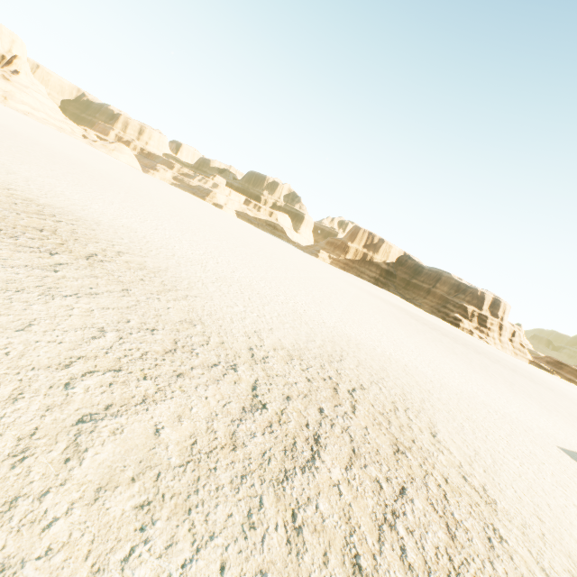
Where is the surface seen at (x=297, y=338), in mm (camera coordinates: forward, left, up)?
(6695, -220, -1161)

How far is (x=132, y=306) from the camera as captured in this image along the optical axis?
4.39 m

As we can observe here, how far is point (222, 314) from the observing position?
19.3 feet

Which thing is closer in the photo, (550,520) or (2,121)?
(550,520)

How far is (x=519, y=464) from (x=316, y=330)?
16.6ft

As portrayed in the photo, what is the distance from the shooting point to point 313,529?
229cm

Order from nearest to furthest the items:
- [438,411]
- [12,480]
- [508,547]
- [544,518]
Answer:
[12,480], [508,547], [544,518], [438,411]

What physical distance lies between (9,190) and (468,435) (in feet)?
39.1

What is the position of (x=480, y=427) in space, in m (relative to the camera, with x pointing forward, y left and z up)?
(6.74, -4.47, -3.25)

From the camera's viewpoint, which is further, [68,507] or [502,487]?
[502,487]

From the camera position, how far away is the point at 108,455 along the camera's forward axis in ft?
6.84

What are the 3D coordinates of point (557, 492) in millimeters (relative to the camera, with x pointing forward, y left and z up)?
(5258, -4905, -3722)

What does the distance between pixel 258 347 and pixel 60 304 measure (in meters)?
2.90

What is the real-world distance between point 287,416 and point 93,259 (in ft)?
15.3

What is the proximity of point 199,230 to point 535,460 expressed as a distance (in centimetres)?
1755

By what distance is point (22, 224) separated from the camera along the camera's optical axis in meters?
5.46

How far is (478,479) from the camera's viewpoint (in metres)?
4.34

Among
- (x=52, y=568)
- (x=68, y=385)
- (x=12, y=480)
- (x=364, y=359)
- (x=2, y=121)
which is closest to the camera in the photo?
(x=52, y=568)

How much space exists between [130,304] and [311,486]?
3553mm

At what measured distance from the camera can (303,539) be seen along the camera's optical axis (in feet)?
7.13

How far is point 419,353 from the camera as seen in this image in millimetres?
12617

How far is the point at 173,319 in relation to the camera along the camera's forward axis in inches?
182

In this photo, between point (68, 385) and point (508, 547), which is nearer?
point (68, 385)
